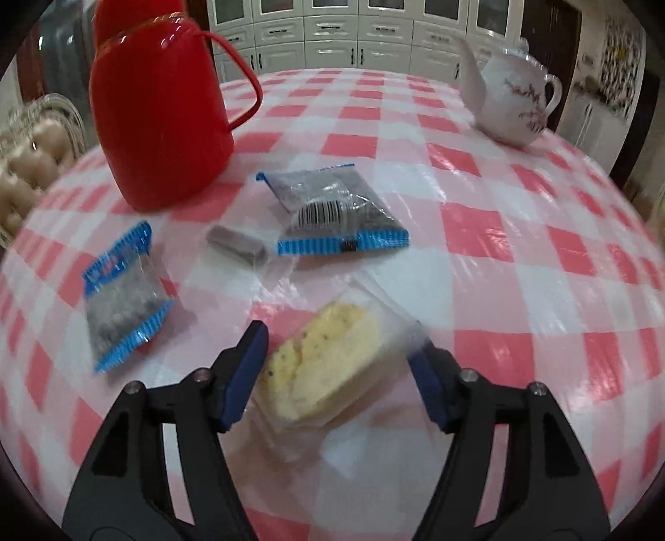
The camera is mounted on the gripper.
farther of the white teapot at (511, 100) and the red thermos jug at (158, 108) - the white teapot
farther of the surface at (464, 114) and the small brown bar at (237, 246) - the surface at (464, 114)
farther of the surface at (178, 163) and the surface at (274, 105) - the surface at (274, 105)
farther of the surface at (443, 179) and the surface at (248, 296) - the surface at (443, 179)
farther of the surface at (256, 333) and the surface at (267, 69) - the surface at (267, 69)
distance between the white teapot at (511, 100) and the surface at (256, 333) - 36.7 cm
